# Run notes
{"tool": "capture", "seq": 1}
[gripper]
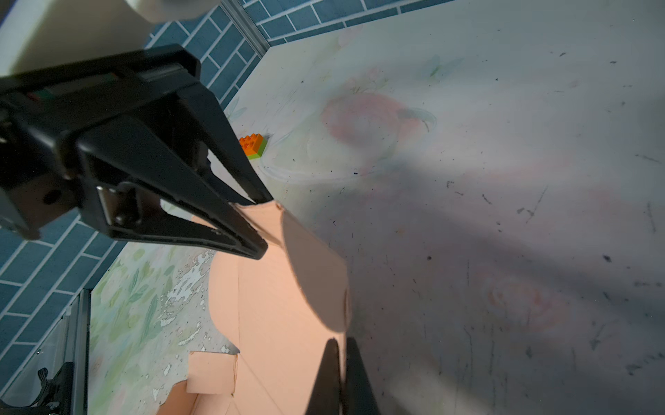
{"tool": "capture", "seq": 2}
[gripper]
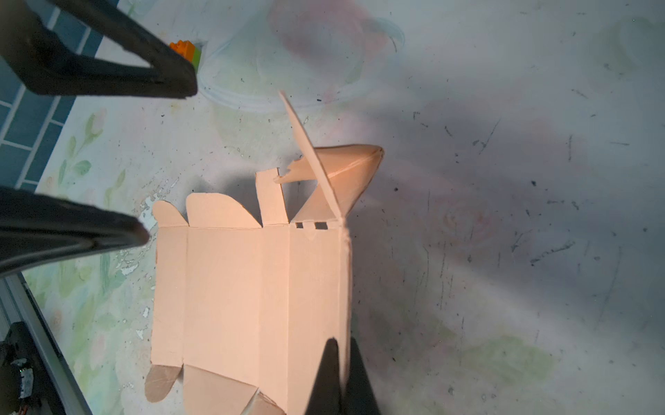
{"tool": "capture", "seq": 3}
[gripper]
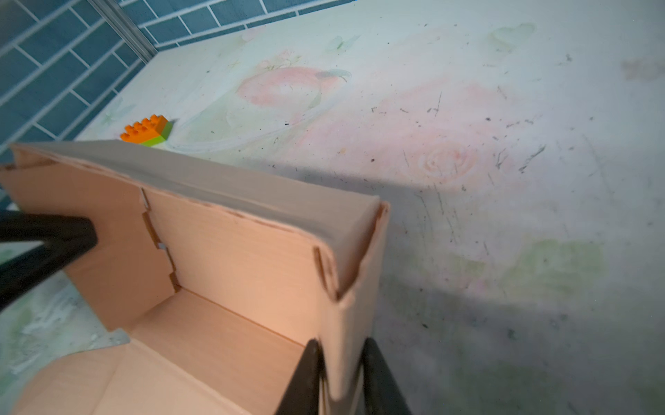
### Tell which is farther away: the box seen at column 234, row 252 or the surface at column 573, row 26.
the surface at column 573, row 26

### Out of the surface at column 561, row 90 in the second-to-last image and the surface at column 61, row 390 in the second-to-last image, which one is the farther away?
the surface at column 61, row 390 in the second-to-last image

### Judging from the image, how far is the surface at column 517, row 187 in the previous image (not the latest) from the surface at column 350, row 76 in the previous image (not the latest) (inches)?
approximately 6.8 inches

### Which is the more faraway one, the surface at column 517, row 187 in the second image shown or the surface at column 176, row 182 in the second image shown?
the surface at column 176, row 182 in the second image shown

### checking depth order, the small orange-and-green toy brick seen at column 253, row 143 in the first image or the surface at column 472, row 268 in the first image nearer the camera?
the surface at column 472, row 268 in the first image

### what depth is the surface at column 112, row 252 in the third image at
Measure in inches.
approximately 5.3 inches

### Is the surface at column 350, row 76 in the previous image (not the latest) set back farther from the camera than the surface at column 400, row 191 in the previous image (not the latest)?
yes

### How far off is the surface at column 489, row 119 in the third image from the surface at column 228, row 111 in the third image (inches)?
approximately 12.4 inches

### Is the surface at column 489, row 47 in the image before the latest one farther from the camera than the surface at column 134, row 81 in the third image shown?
no

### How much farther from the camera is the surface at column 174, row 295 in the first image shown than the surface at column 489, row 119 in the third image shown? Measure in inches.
6.1 inches

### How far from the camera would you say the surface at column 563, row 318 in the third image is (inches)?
approximately 4.6 inches

